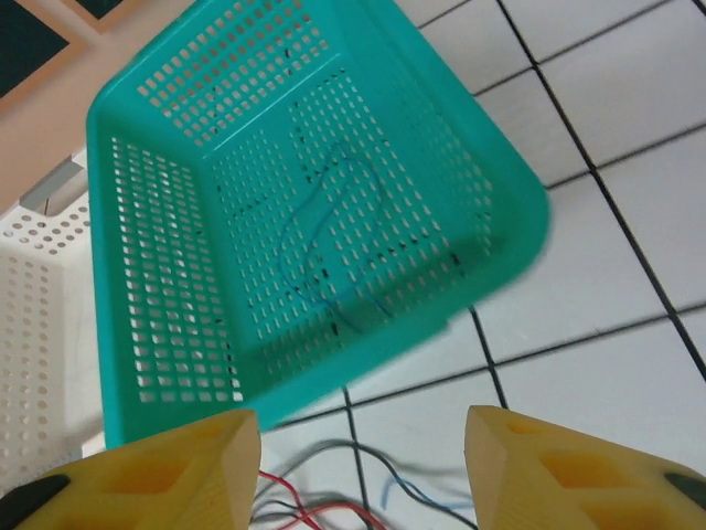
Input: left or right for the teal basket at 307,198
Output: left
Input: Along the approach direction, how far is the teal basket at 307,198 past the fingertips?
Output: 291 millimeters
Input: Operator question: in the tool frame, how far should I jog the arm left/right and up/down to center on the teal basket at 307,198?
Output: left by 42 millimeters, down by 39 millimeters
